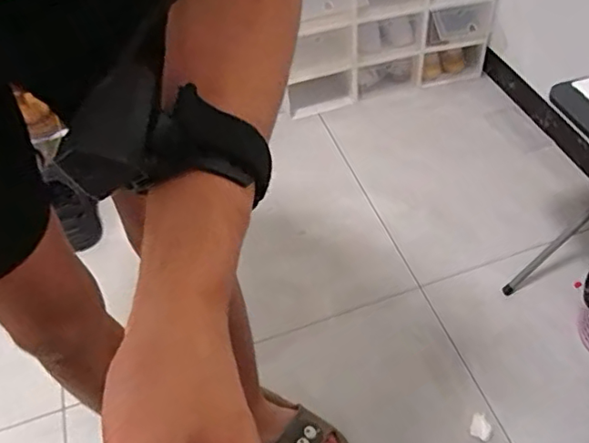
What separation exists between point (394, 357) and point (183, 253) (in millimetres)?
1015

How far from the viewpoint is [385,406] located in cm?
111.8

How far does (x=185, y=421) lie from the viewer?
21.4 cm

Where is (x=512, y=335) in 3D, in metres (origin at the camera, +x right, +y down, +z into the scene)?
(0.498, 0.262, 1.143)

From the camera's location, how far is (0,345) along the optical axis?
124.8 cm

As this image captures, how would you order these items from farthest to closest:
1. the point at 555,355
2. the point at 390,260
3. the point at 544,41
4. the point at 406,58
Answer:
the point at 406,58
the point at 544,41
the point at 390,260
the point at 555,355

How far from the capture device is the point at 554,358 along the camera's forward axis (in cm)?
109.4

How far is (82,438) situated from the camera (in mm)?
1119

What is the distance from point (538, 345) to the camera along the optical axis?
1.122m

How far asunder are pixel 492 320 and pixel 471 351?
10.2cm

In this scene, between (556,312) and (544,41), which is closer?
(556,312)

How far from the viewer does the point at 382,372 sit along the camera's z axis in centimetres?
117.4

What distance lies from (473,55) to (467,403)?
124.9 cm

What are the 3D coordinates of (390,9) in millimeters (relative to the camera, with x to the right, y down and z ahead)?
(309, -643, 1679)

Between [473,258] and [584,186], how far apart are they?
420 millimetres

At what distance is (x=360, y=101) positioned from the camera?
1771mm

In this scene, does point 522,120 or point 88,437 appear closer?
point 88,437

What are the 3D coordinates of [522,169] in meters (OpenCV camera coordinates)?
(0.662, -0.148, 1.479)

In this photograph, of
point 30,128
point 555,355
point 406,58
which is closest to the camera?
point 30,128

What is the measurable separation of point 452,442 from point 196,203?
0.939m

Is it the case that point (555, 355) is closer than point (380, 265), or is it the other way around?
point (555, 355)

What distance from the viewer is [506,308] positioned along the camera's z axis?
1195 millimetres

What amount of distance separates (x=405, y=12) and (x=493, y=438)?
4.144ft
